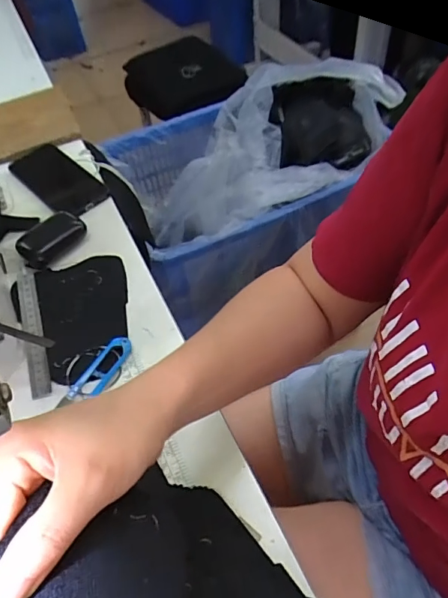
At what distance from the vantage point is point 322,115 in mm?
957

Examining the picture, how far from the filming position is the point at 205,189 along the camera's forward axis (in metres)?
0.938

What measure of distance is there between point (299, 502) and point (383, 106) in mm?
783

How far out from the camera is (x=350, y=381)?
59.1cm

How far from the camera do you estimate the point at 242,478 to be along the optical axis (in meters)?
0.394

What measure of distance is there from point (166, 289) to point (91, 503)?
696 mm

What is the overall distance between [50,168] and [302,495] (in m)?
0.597

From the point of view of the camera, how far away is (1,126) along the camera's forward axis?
31.95 inches

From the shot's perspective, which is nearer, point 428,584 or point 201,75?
point 428,584

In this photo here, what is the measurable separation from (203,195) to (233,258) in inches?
6.34

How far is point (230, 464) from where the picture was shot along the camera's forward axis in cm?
40.1

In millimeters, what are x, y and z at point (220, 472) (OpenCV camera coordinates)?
(-3, 153, 397)

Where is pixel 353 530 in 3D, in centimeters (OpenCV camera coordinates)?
(13.6, 24.2, 47.0)

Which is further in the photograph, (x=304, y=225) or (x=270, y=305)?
(x=304, y=225)

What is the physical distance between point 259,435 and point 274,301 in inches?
9.98

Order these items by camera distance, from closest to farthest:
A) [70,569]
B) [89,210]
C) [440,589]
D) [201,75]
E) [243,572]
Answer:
[70,569] < [243,572] < [440,589] < [89,210] < [201,75]

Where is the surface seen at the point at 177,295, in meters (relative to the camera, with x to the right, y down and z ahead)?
(-0.096, -0.007, 0.918)

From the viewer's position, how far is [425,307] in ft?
0.934

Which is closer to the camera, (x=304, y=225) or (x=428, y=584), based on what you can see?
(x=428, y=584)

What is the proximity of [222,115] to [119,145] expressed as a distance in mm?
319

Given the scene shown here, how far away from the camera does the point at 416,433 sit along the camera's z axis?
11.46 inches

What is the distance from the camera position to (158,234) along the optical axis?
989 millimetres

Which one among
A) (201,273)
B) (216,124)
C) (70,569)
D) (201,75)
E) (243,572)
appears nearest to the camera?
(70,569)
